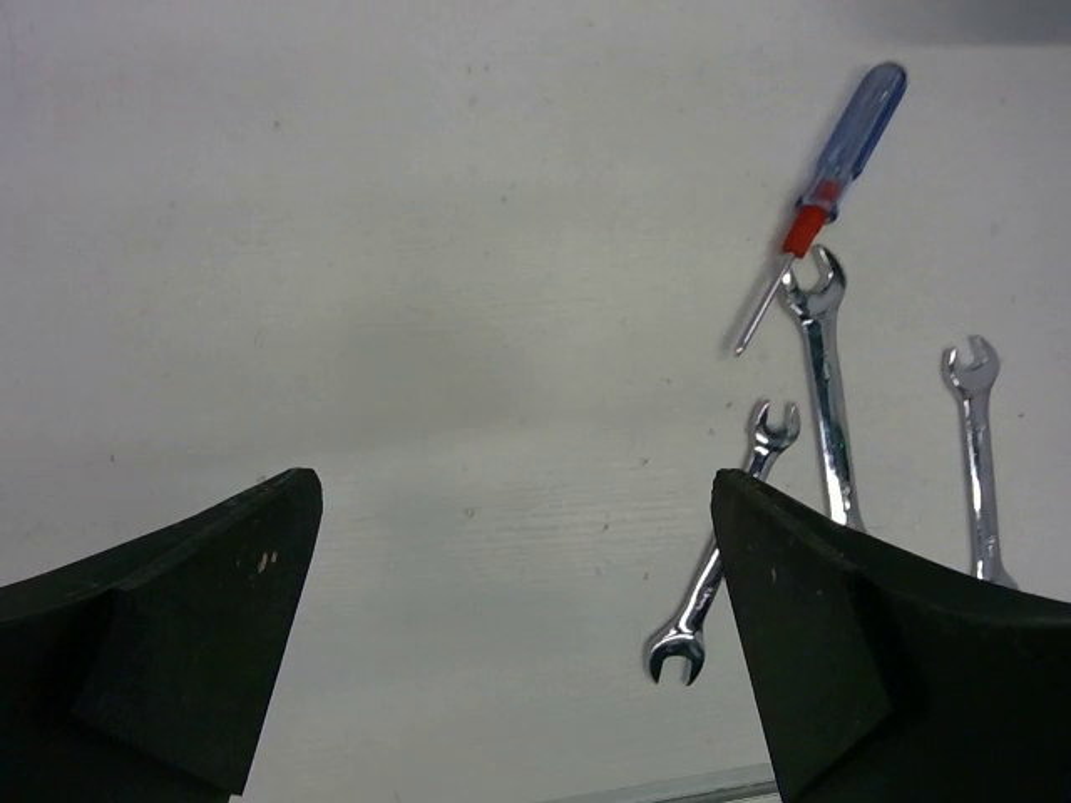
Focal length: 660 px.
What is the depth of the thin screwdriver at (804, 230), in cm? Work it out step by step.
Actual size ≈ 15.7 cm
Edge pixels: (737, 355), (894, 64)
Size in the image = √((894 - 737)² + (355 - 64)²) = 331 px
Distance from the camera = focal length · actual size / size in the image = 660 · 15.7 / 331 = 31.3 cm
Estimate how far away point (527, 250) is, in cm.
29.7
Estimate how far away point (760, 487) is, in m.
0.126
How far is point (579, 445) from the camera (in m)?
0.306
